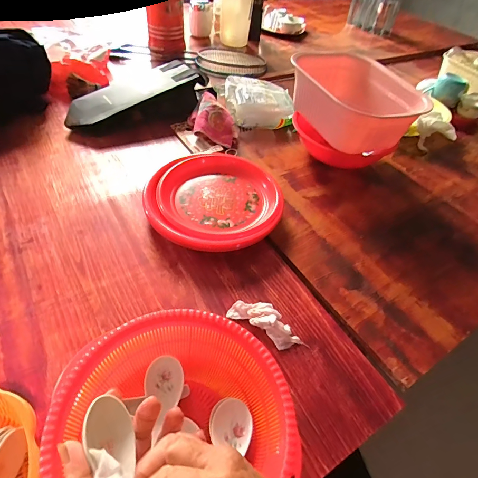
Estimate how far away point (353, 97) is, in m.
0.715
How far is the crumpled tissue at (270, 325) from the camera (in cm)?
50.0
